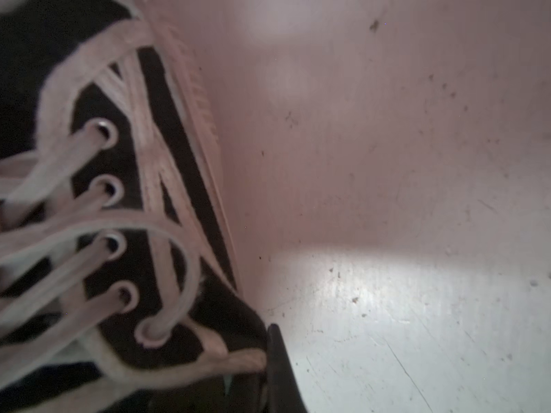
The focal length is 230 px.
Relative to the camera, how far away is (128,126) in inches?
2.74

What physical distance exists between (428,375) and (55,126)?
0.193 metres

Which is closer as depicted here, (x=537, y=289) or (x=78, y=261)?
(x=78, y=261)

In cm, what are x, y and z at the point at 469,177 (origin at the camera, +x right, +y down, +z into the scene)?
(8.6, -1.2, 10.6)

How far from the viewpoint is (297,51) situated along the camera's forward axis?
11.8cm

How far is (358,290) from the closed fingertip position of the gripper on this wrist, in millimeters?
63

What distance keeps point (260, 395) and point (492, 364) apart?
12.4 cm

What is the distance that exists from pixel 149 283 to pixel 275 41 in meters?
0.121

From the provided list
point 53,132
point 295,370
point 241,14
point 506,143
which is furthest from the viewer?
point 295,370

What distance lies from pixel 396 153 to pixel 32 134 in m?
0.137

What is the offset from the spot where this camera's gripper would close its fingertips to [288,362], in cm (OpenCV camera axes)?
(0.7, -0.5, -2.3)

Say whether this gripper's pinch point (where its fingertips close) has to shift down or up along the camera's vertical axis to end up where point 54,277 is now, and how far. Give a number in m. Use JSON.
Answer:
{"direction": "up", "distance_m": 0.032}

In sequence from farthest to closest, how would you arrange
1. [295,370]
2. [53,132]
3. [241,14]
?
[295,370] → [241,14] → [53,132]

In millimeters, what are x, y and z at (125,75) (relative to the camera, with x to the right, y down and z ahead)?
(-46, -37, 69)

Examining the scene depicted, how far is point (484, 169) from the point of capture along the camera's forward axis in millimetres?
104

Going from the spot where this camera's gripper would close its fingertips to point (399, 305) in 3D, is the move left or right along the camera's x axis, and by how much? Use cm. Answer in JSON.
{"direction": "right", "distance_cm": 7.0}

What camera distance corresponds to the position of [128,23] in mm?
69

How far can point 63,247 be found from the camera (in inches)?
2.59

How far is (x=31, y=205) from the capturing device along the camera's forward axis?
64 millimetres

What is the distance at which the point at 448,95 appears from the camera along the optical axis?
0.337 feet

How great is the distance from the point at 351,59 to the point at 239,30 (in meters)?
0.062

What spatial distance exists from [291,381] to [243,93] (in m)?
0.127

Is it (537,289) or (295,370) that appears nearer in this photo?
(537,289)

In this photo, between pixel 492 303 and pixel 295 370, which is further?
pixel 295 370

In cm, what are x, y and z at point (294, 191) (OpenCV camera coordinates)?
(1.1, -0.8, 13.4)

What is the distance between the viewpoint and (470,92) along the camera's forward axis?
100 millimetres

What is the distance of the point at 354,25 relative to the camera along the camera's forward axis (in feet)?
0.356
